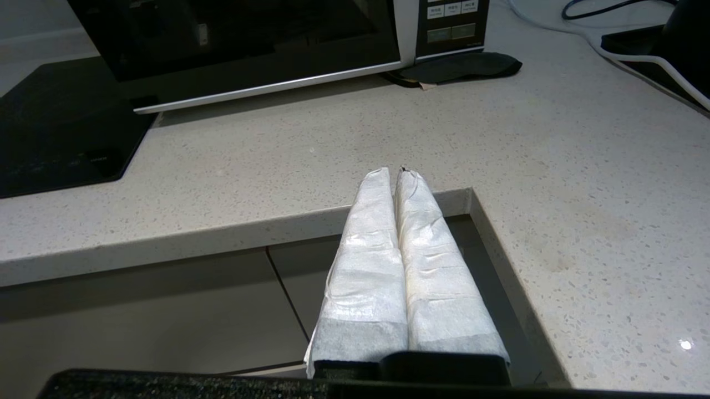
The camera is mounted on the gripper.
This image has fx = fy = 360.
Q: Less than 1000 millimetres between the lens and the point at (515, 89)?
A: yes
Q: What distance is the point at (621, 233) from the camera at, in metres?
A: 0.296 metres
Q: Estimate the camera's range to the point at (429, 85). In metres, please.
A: 0.489 metres
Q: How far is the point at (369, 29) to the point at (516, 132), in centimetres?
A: 22.1 centimetres
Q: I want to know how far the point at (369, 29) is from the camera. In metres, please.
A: 0.448 metres
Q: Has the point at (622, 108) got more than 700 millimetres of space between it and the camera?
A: no
